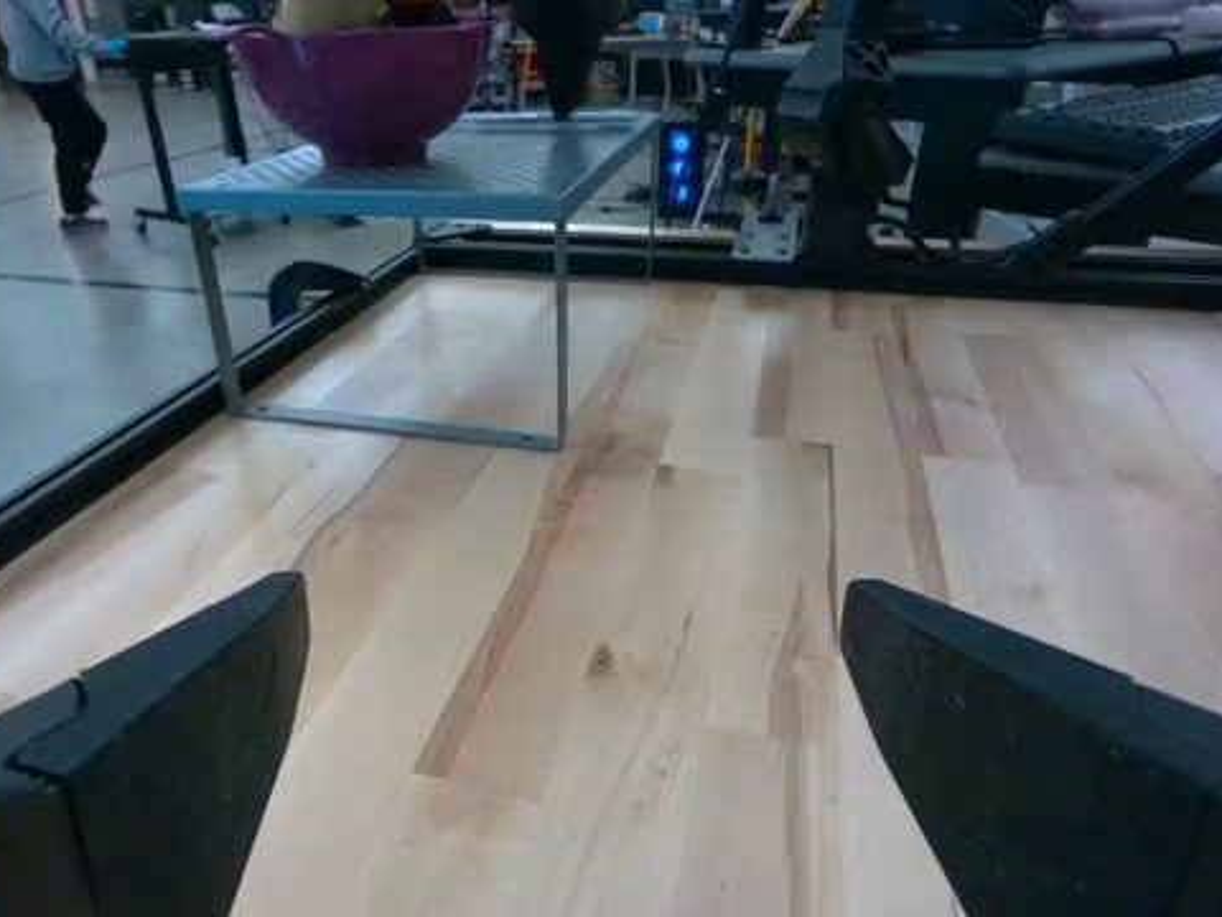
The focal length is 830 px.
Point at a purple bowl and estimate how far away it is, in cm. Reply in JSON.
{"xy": [370, 90], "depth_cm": 52.6}
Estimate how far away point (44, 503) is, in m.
0.505
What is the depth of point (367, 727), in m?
0.372
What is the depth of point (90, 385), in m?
2.185
